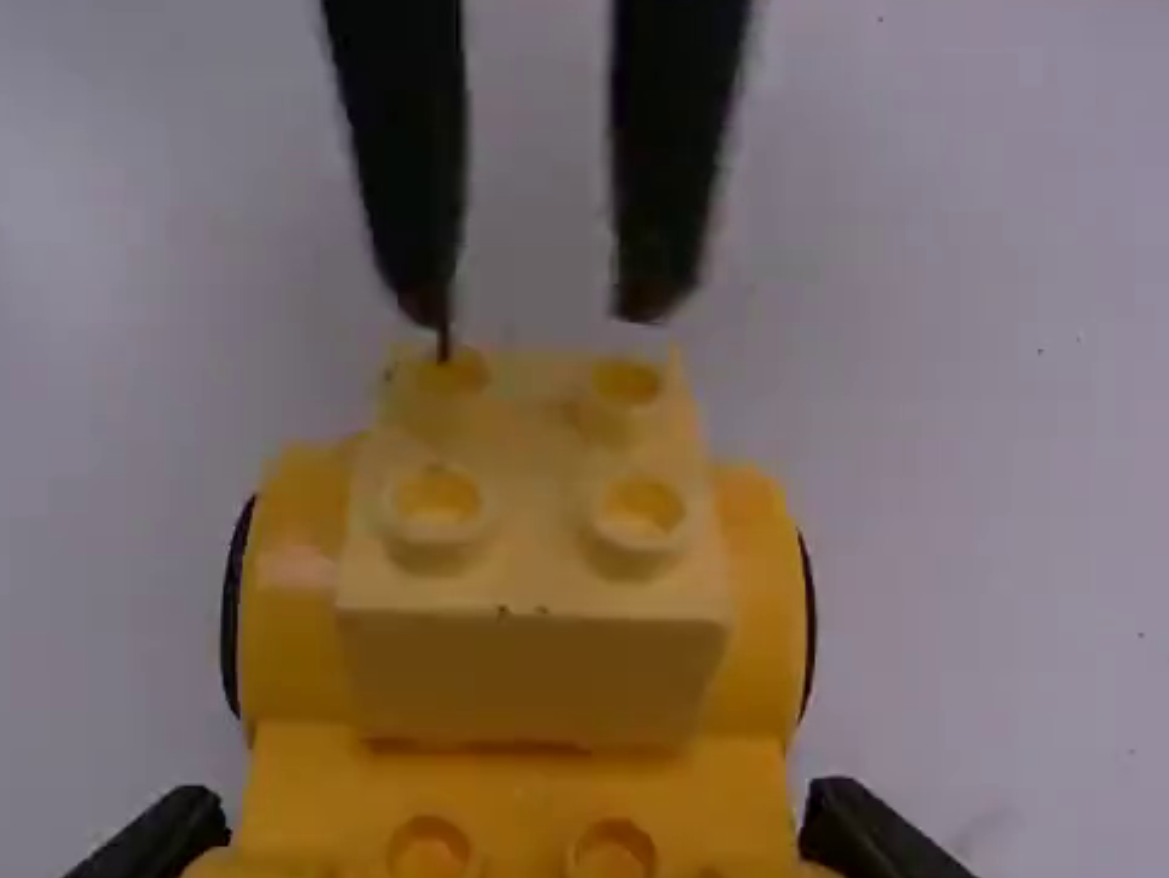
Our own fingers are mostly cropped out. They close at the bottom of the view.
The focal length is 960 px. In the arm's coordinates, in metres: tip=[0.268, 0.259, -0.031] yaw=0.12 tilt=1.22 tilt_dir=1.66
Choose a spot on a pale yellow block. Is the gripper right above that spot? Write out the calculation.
Pale yellow block: at (534, 670)
Going straight down, the gripper lands at: (524, 837)
Error right in the picture ≈ 0.000 m
Error up in the picture ≈ 0.005 m
Picture right, in the arm's axes = (cos(yaw), sin(yaw)) = (cos(0.12), sin(0.12)) = (0.993, 0.120)
Picture up, in the arm's axes = (-sin(yaw), cos(yaw)) = (-0.120, 0.993)
Move = error right × picture right + error up × picture up = 0.000 × (0.993, 0.120) + 0.005 × (-0.120, 0.993) = (-0.001, 0.005) m
Target = tip + move = (0.268, 0.259) + (-0.001, 0.005) = (0.267, 0.264) m
Distance to move = √((-0.001)² + 0.005²) = 0.005 m
Lined up (within 0.02 m)? 0.005 < 0.02, so yes
